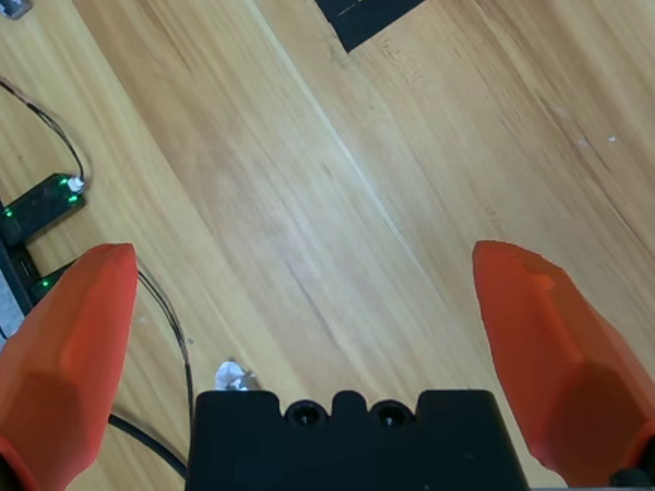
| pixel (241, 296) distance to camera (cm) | 33.7 |
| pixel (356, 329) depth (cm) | 32.8 |
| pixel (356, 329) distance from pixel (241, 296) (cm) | 6.8 |
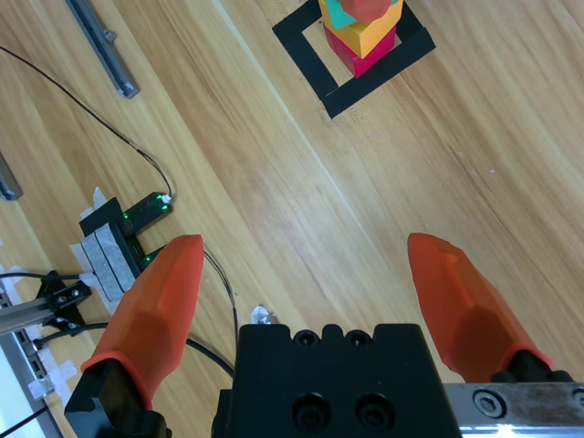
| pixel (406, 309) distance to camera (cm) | 31.0 |
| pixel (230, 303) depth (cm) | 35.0 |
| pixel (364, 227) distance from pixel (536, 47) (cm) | 19.3 |
